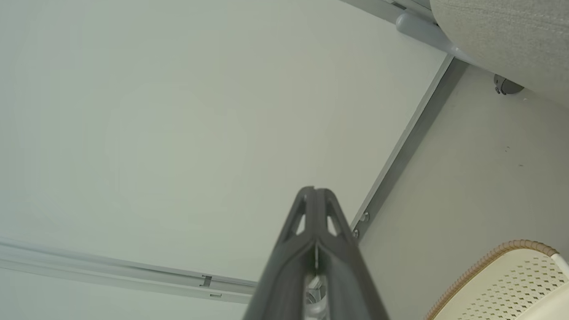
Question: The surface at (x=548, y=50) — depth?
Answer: Roughly 0.217 m

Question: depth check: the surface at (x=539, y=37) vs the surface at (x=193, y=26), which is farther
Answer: The surface at (x=193, y=26)

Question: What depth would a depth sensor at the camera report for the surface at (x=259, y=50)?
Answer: Roughly 0.706 m

